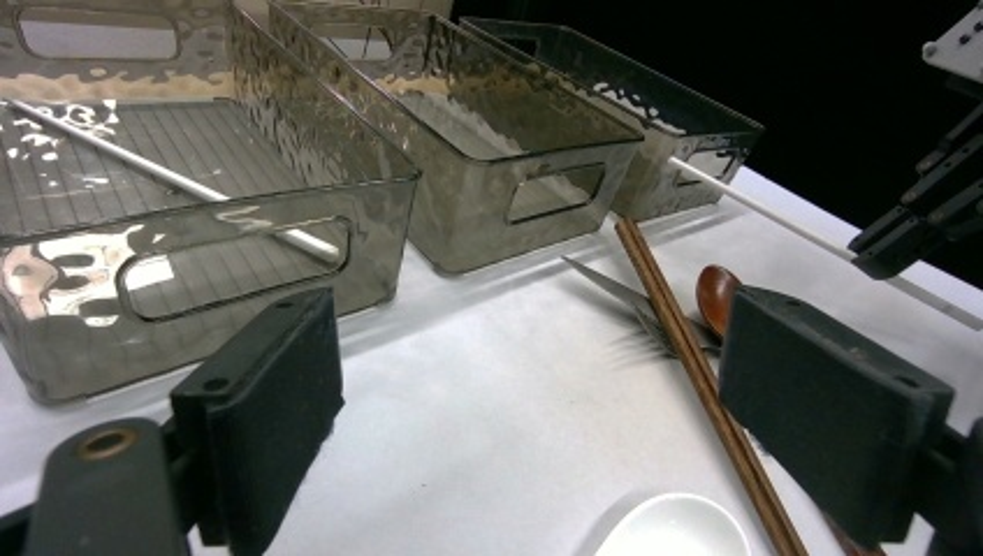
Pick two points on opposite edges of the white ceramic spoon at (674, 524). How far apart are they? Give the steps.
Actual span: about 4.5 cm
Edges: (617, 524), (738, 524)
Apparent span = 738 - 617 = 121 px
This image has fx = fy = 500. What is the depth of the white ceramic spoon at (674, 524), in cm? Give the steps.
Depth = focal length * actual span / apparent span = 500 * 4.5 / 121 = 18.6 cm
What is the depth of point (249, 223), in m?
0.18
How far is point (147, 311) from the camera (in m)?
0.22
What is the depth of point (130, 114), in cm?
34.3
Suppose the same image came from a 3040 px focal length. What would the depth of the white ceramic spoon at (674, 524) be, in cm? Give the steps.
Depth = focal length * actual span / apparent span = 3040 * 4.5 / 121 = 113.1 cm
